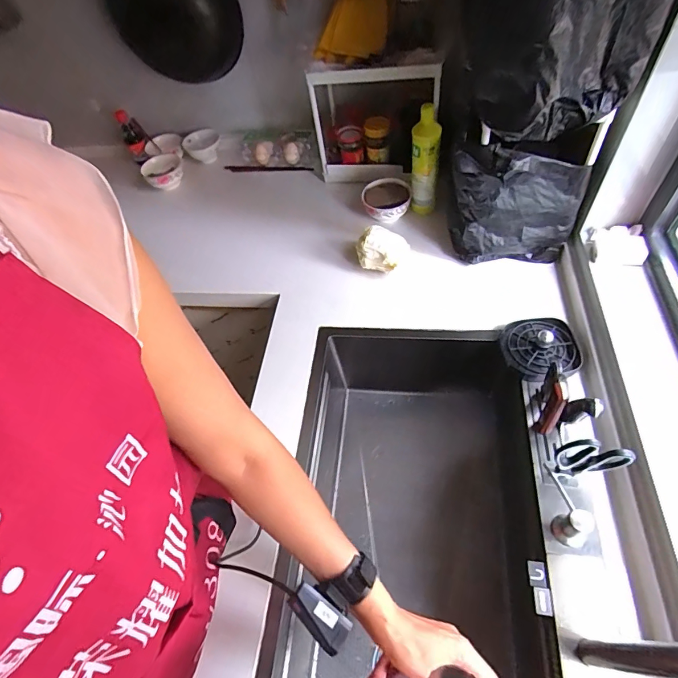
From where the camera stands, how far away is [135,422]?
10.05 inches

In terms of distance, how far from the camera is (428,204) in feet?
3.12

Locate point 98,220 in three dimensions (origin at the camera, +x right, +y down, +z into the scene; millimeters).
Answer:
(-132, -65, 222)

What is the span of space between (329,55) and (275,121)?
0.27m

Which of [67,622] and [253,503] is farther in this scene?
[253,503]

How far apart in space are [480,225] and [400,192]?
10.28 inches

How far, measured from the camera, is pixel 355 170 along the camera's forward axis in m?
1.06

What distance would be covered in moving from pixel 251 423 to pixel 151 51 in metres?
1.14

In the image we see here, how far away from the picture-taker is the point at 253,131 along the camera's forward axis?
3.993 ft

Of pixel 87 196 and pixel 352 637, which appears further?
pixel 352 637

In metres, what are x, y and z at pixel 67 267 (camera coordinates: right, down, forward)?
(-0.137, -0.036, 0.204)

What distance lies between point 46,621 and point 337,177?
1077mm

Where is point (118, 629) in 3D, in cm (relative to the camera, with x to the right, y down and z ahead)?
(-13.6, 17.9, 25.0)

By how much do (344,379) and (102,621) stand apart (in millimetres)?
716

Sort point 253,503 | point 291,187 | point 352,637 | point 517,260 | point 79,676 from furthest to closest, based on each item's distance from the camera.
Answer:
1. point 291,187
2. point 517,260
3. point 352,637
4. point 253,503
5. point 79,676

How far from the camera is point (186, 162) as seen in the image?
120.5cm

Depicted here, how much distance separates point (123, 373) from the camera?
238 mm

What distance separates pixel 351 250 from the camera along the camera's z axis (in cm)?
92.8

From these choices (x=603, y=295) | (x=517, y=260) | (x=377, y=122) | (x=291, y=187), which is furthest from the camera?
(x=291, y=187)

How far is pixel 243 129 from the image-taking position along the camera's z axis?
123.0cm

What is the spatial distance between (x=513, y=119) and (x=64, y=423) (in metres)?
0.77

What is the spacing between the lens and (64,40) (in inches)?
42.02
